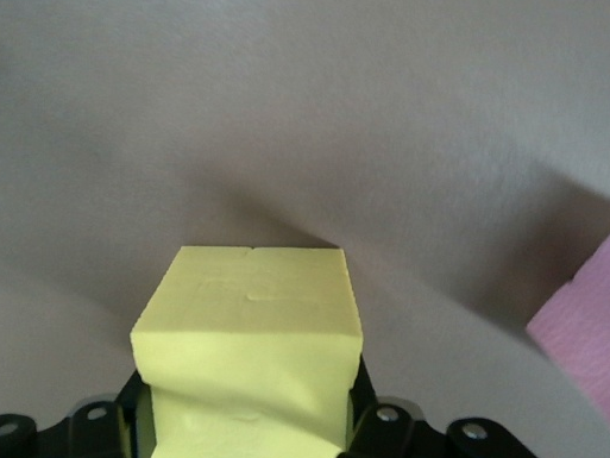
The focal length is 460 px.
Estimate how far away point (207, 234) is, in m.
0.18
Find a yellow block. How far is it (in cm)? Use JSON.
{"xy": [246, 338], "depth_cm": 12.4}
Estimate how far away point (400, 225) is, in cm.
17.5
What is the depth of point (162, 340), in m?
0.12
